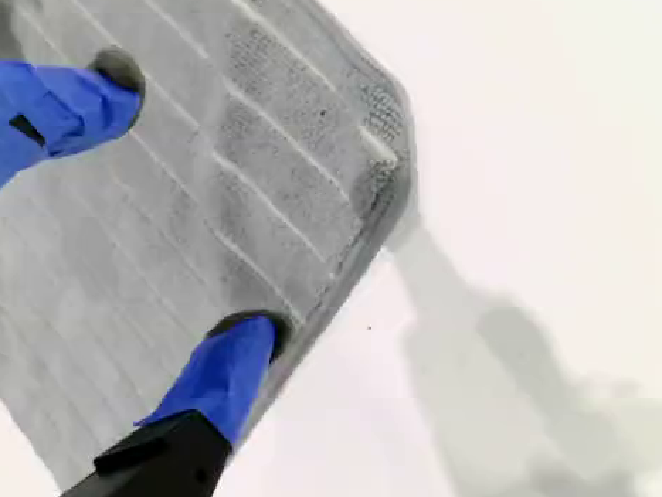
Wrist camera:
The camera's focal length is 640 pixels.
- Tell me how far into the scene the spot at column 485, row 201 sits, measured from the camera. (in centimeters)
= 17.4
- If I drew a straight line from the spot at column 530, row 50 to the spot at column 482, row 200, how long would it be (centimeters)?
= 3.9
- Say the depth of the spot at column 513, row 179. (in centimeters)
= 16.8
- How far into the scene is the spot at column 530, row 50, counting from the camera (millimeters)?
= 159
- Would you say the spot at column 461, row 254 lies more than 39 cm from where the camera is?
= No
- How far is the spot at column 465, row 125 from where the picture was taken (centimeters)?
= 17.1
